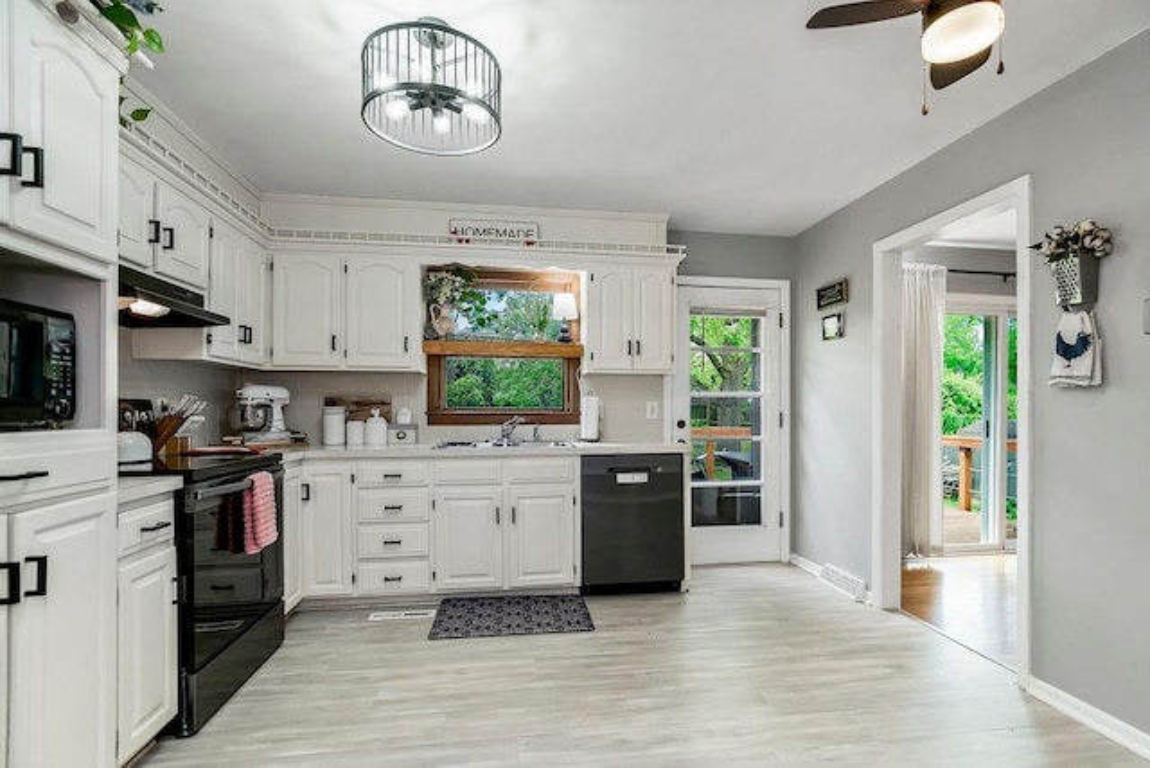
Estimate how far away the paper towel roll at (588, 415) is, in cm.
395.9
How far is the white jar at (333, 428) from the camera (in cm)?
365.4
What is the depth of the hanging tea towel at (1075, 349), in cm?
218.9
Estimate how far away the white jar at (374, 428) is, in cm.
366.6
